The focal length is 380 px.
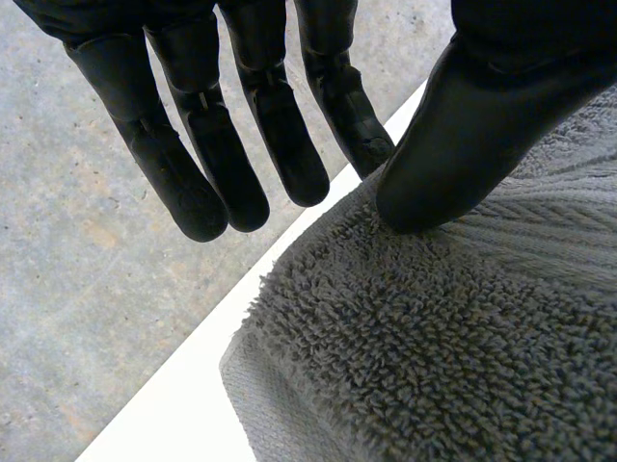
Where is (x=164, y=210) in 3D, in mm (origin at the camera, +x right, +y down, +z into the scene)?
(-168, -28, 438)

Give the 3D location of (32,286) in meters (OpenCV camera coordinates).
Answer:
(-0.289, 0.055, 0.391)

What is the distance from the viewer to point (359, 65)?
0.532 m

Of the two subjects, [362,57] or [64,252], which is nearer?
[64,252]

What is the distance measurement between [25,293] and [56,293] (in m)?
0.027

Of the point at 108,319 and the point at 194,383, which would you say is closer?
the point at 194,383

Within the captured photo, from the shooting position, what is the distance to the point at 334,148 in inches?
20.44

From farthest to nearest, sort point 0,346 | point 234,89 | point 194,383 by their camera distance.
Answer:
point 234,89
point 0,346
point 194,383

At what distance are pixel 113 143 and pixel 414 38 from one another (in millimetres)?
448

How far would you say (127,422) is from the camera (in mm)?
381

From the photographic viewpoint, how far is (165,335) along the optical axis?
44.0cm

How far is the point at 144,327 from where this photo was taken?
432mm

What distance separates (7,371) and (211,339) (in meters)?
0.212

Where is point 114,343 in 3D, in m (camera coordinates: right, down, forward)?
(-0.218, 0.122, 0.420)

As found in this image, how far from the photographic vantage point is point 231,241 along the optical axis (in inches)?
18.42

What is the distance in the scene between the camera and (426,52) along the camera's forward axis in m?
0.575

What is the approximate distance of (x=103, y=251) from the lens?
1.364 ft

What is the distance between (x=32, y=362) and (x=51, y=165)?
209mm

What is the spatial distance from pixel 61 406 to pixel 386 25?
0.636 m

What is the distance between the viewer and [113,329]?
0.420 metres

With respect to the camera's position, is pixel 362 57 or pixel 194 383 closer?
pixel 194 383

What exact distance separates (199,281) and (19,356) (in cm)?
19.3

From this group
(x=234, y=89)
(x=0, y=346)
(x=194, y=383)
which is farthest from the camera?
(x=234, y=89)
